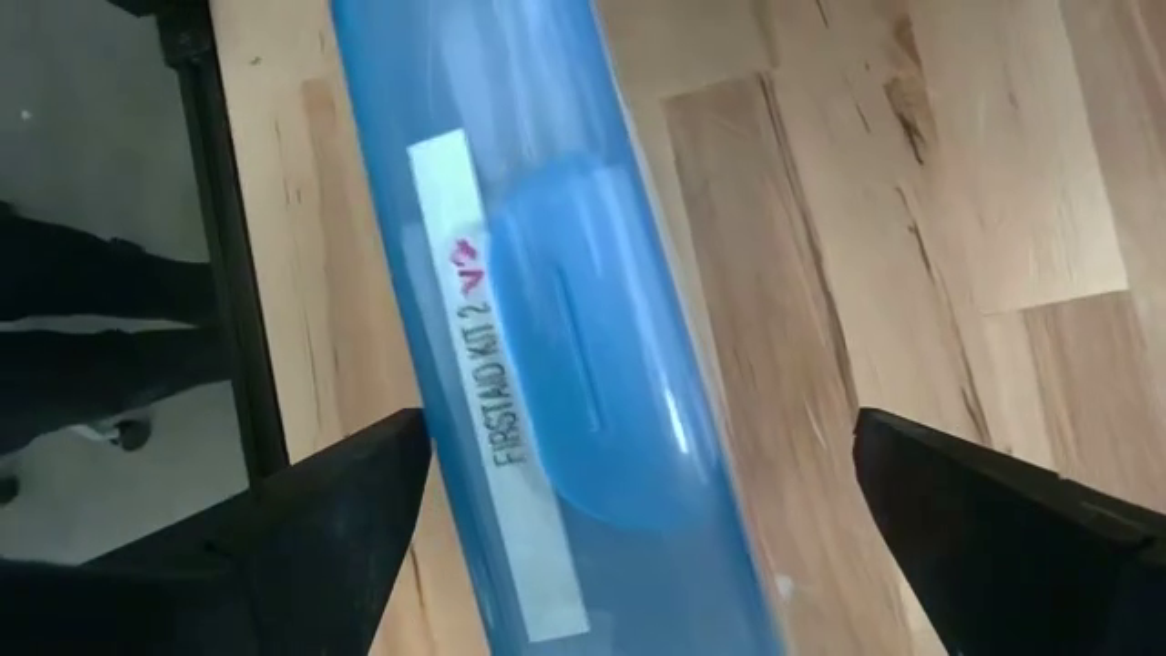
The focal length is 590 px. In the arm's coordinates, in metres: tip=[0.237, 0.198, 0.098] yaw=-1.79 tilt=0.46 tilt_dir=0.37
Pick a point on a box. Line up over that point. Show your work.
Box: pixel (545, 274)
Going straight down, the gripper lands at: (652, 430)
Offset right in the picture ≈ -0.010 m
Offset up in the picture ≈ 0.025 m
Picture right, in the arm's axes = (cos(yaw), sin(yaw)) = (cos(-1.79), sin(-1.79)) = (-0.217, -0.976)
Picture up, in the arm's axes = (-sin(yaw), cos(yaw)) = (0.976, -0.217)
Move = offset right * picture right + offset up * picture up = -0.010 * (-0.217, -0.976) + 0.025 * (0.976, -0.217) = (0.027, 0.004) m
New position = tip + move = (0.237, 0.198) + (0.027, 0.004) = (0.264, 0.202) m
Length of the move = sqrt(0.027^2 + 0.004^2) = 0.027 m
Lined up to begin with (within 0.02 m)? 0.027 >= 0.02, so no
